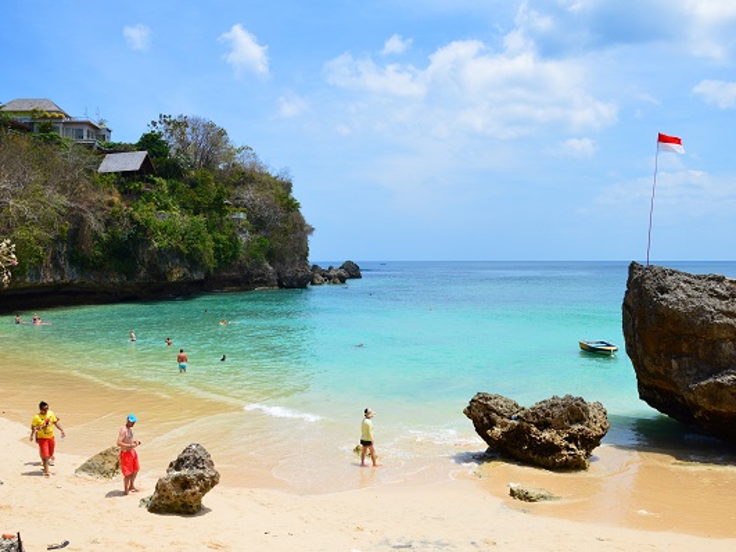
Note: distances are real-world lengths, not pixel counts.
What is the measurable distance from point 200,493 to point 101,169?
47.7 metres

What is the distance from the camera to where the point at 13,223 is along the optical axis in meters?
34.9

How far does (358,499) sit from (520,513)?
8.71 feet

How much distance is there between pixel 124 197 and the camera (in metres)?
49.3

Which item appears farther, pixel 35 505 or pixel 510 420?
pixel 510 420

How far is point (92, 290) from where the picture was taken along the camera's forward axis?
4531 cm

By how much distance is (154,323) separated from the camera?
114 feet

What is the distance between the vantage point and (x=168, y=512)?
8483 millimetres

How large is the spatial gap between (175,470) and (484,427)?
627 cm

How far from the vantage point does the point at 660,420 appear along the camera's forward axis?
50.4 ft

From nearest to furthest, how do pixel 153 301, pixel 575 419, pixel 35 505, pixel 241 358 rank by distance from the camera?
1. pixel 35 505
2. pixel 575 419
3. pixel 241 358
4. pixel 153 301

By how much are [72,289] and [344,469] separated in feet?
125

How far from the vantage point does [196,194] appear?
53256 millimetres

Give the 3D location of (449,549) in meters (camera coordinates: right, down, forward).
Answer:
(1.07, 3.60, 7.83)

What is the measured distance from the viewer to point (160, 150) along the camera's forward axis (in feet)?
189

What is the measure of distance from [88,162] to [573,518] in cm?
4571

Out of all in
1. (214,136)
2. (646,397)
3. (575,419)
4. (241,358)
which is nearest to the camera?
(575,419)

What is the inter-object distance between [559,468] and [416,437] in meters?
3.52

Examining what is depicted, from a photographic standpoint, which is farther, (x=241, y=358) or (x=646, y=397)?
(x=241, y=358)

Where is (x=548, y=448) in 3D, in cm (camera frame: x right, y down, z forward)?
(349, 335, 1153)

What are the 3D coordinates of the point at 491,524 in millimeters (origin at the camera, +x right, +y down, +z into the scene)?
(1839, 3710, 8880)

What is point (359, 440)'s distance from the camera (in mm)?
13643

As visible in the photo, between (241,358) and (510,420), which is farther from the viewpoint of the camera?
(241,358)
